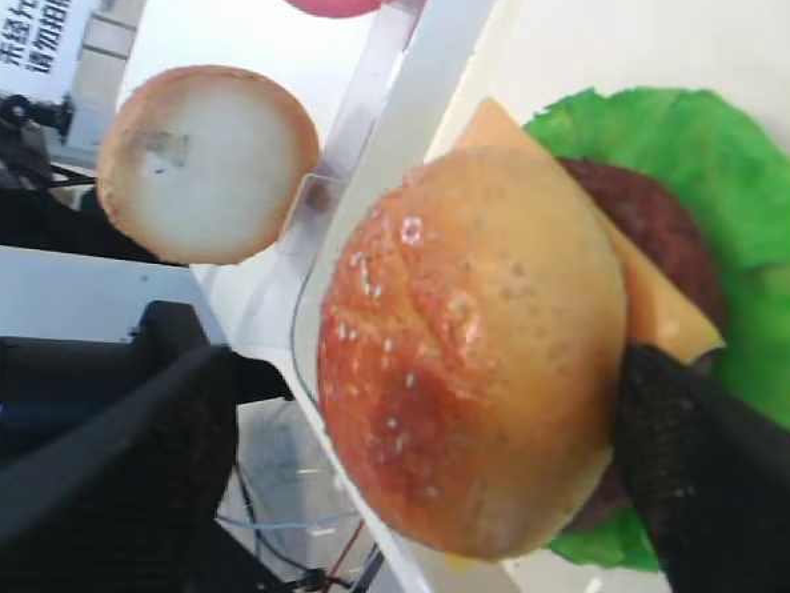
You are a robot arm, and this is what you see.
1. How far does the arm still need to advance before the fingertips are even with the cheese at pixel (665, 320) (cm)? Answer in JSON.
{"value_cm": 0.8}
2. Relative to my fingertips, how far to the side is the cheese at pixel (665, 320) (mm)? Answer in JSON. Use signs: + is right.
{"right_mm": 47}
